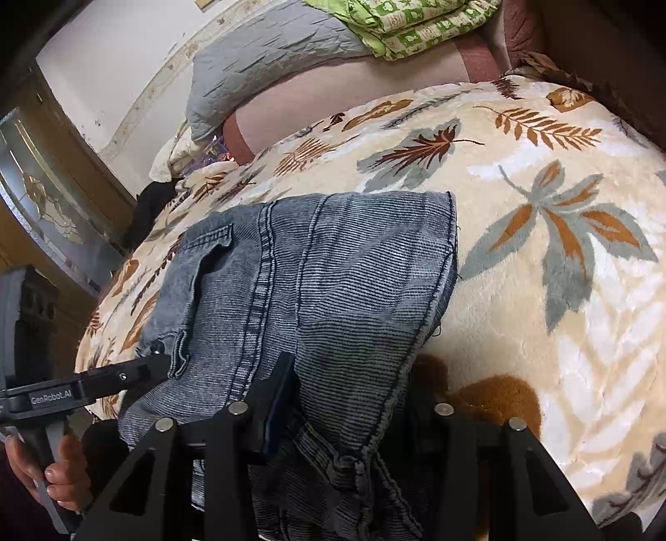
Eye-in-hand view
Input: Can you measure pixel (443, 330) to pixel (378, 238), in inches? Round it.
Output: Straight line: 2 inches.
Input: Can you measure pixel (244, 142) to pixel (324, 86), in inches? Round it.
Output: Straight line: 11 inches.
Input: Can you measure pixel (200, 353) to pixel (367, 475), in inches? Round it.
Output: Straight line: 5 inches.
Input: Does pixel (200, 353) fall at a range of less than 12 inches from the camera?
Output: Yes.
